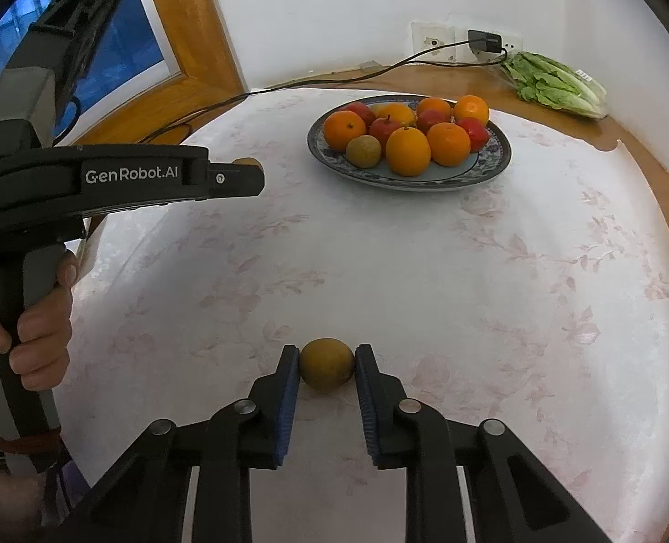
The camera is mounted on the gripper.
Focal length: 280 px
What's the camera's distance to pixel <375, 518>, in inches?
roughly 3.3in
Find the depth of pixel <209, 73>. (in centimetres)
roughly 37.7cm
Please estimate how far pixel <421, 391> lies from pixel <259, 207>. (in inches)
roughly 6.6in
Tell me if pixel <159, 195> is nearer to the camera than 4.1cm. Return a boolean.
false
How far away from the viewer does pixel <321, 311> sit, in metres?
roughly 0.148m
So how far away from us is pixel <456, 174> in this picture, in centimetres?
roughly 18.9cm
